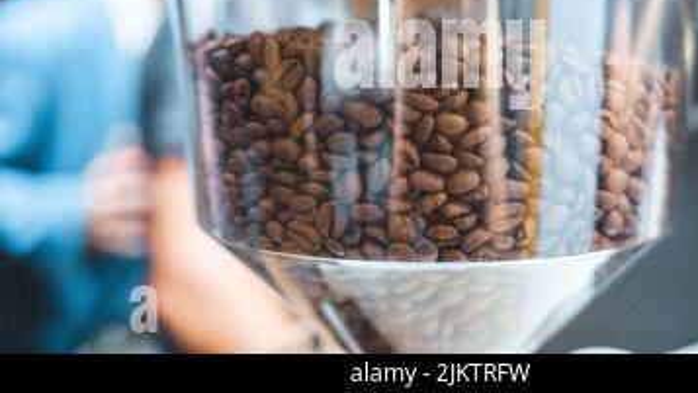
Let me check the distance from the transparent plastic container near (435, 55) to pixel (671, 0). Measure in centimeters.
9.4 centimeters
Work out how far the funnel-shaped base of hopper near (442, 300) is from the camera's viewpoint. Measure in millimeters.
500 millimeters
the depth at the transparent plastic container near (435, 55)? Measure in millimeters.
478 millimeters
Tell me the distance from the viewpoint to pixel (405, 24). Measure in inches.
19.1 inches
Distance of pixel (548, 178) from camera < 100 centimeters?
Yes
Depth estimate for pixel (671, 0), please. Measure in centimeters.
52.6 centimeters
